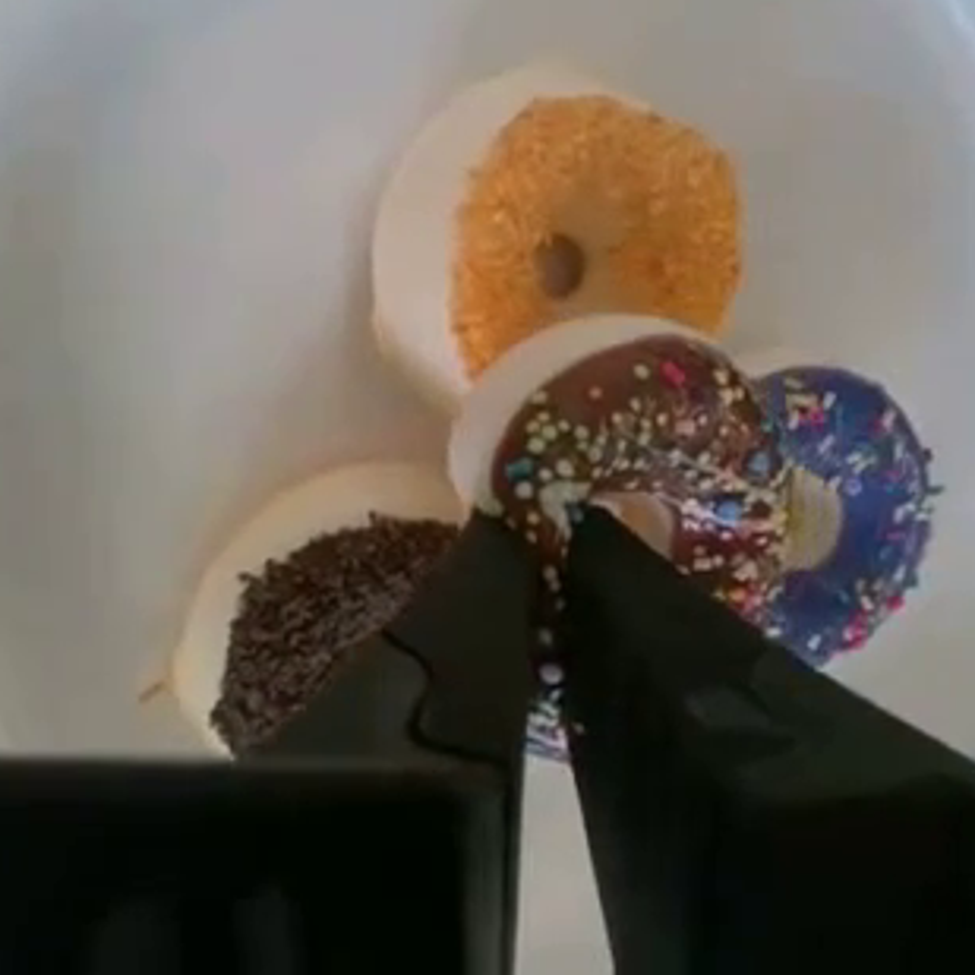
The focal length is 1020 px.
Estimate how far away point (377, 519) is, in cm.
12.7
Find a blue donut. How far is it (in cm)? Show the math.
Pixel: (850, 509)
Edge pixels: (845, 369), (852, 646)
Apparent span = sqrt((852 - 845)^2 + (646 - 369)^2) = 277 px
Actual span: about 4.1 cm
Distance from the camera = focal length * actual span / apparent span = 1020 * 4.1 / 277 = 15.1 cm
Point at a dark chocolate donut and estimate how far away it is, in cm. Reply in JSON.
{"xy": [313, 613], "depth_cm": 12.4}
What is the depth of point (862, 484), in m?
0.149
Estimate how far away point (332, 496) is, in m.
0.129
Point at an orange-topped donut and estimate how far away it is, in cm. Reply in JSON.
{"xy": [591, 231], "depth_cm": 12.8}
